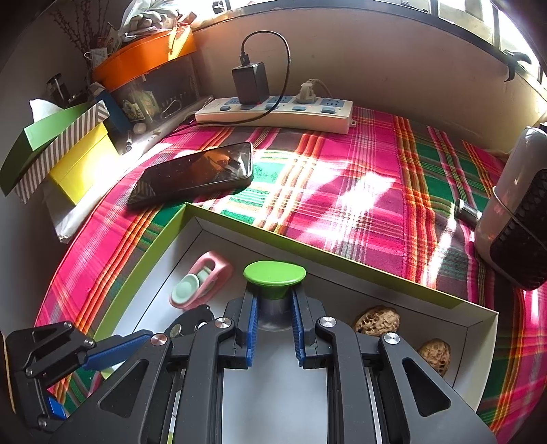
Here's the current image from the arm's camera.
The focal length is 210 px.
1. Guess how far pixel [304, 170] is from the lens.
Around 21 centimetres.
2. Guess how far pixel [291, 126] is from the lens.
Around 27 centimetres.
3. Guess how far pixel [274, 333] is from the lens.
Around 12 centimetres.
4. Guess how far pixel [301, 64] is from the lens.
Around 32 centimetres.
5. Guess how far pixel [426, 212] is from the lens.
Around 16 centimetres.
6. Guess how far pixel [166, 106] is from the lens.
Around 38 centimetres.
